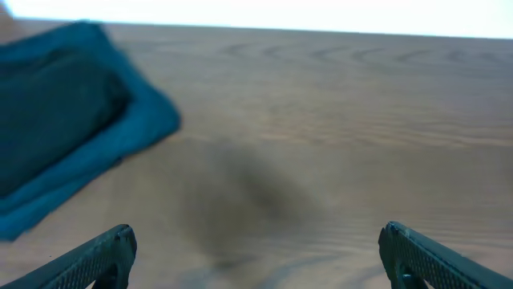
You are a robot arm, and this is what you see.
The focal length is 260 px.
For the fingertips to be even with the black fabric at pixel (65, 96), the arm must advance 22.6 cm.
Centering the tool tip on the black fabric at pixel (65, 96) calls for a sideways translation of 22.7 cm to the left.
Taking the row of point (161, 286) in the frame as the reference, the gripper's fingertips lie above it.
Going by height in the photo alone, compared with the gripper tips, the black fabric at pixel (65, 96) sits higher.
